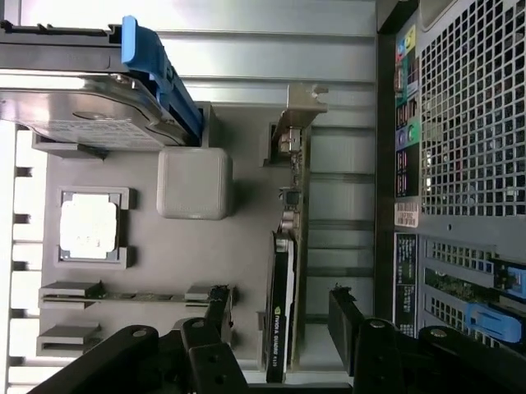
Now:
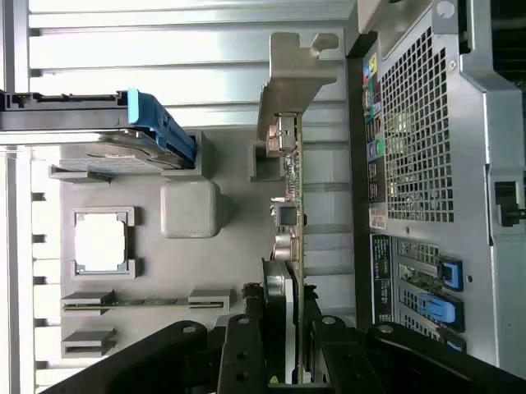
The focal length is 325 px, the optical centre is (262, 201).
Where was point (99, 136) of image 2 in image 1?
[85, 83]
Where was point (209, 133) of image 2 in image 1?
[218, 110]
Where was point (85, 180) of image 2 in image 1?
[75, 154]
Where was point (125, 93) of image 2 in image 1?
[119, 27]
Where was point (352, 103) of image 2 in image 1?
[382, 85]
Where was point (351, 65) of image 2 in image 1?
[382, 42]
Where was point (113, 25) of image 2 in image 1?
out of view
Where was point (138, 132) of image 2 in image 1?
[134, 81]
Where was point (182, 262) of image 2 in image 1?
[180, 253]
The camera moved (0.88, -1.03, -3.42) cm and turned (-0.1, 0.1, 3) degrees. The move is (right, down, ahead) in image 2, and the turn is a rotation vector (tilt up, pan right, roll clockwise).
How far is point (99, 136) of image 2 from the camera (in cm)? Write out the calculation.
In image 1: (85, 83)
Lens distortion: small
Without the rotation = (85, 83) rotated by (0.1, -0.1, -3) degrees = (78, 92)
Disparity in y = 92 - 136 = -44 px
Pixels from centre = 92 - 201 = -109 px
Depth = (focal length * move down - pixels from centre * move ahead) / disparity = (325 * (-1.03) - (-109) * (-3.42)) / (-44) = (-334.75 - 372.78) / (-44) = -707.53 / (-44) = 16.1 cm
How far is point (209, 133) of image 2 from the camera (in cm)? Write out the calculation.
In image 1: (218, 110)
Lens distortion: small
Without the rotation = (218, 110) rotated by (0.1, -0.1, -3) degrees = (213, 112)
Disparity in y = 112 - 133 = -21 px
Pixels from centre = 112 - 201 = -89 px
Depth = (focal length * move down - pixels from centre * move ahead) / disparity = (325 * (-1.03) - (-89) * (-3.42)) / (-21) = (-334.75 - 304.38) / (-21) = -639.13 / (-21) = 30.4 cm
